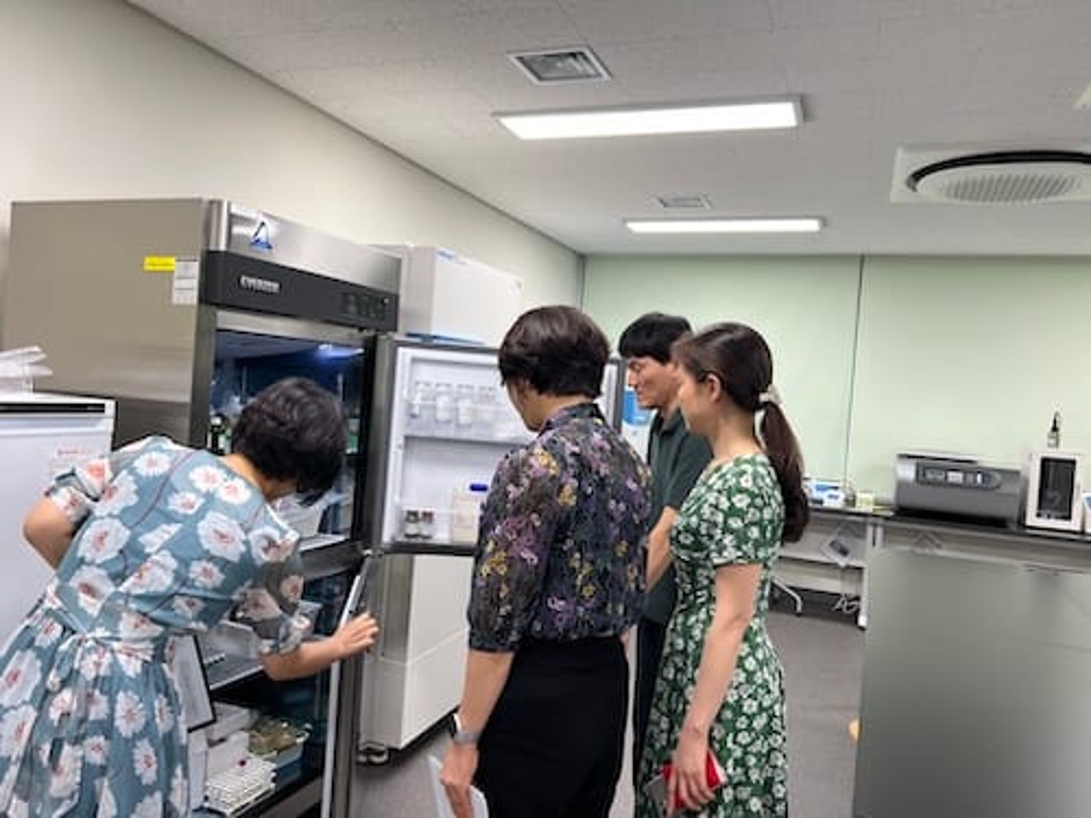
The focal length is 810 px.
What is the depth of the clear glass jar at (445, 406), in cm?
243.2
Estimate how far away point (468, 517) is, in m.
2.43
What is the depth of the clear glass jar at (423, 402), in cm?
242.0
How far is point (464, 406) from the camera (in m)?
2.45
